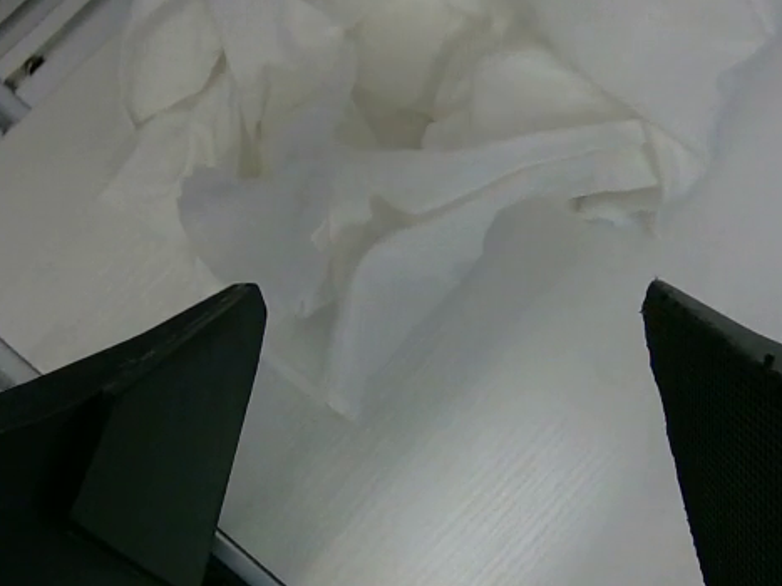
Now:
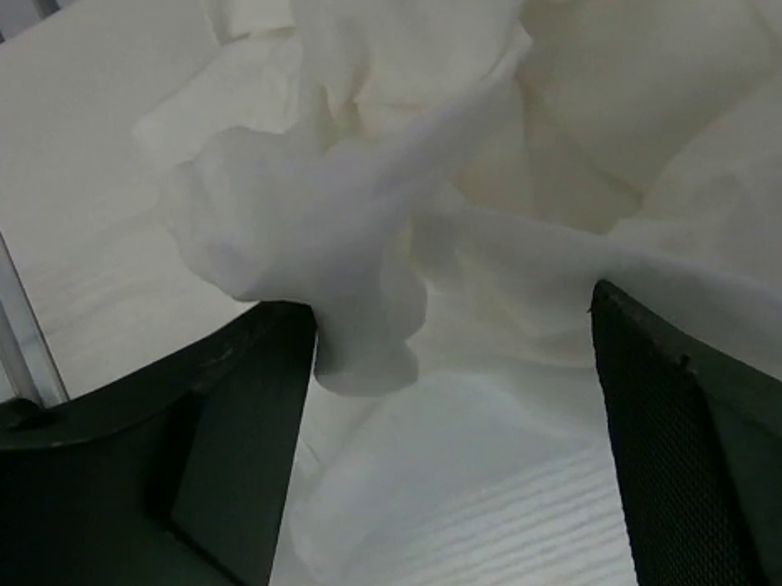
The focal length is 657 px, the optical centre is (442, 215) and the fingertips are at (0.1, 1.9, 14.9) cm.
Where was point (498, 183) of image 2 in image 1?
[356, 140]
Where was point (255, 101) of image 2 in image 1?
[186, 149]
